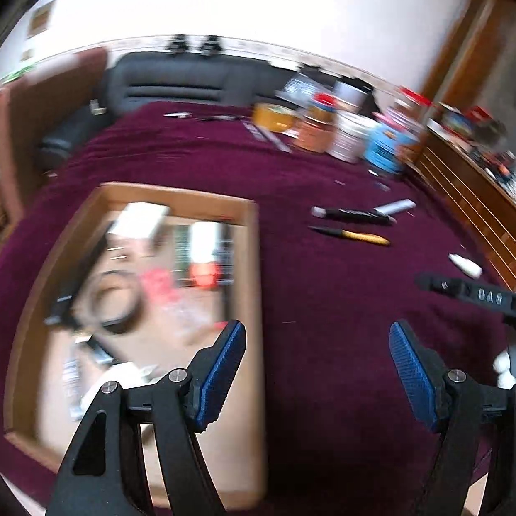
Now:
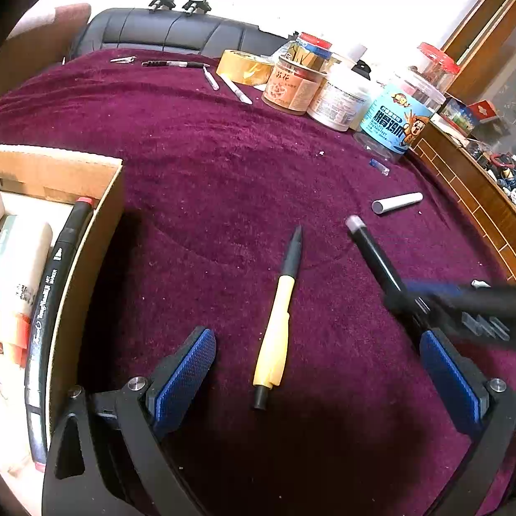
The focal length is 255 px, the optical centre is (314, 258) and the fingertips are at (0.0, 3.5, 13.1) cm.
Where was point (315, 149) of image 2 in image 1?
[336, 180]
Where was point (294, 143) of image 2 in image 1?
[323, 178]
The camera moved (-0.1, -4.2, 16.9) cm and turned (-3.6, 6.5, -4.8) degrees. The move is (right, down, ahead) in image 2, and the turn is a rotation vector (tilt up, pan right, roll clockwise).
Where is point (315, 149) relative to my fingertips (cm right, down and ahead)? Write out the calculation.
In image 1: (336, 180)
Lens distortion: too large to triangulate
Depth by eye ≈ 30.5 cm
Right of the camera ≈ 0.0 cm
Down from the camera ≈ -14.0 cm
Offset = (right, down, depth) - fingertips = (0.0, -14.0, 30.5) - (0.0, 3.5, 13.1) = (0.0, -17.5, 17.4) cm
Would the fingertips close on that exact spot? no
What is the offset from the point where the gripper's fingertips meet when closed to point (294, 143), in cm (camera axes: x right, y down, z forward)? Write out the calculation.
In image 1: (323, 178)
Lens distortion: too large to triangulate
Depth by eye ≈ 28.7 cm
Right of the camera ≈ -2.5 cm
Down from the camera ≈ -14.0 cm
Offset = (right, down, depth) - fingertips = (-2.5, -14.0, 28.7) - (0.0, 3.5, 13.1) = (-2.5, -17.5, 15.6) cm
Would the fingertips close on that exact spot? no
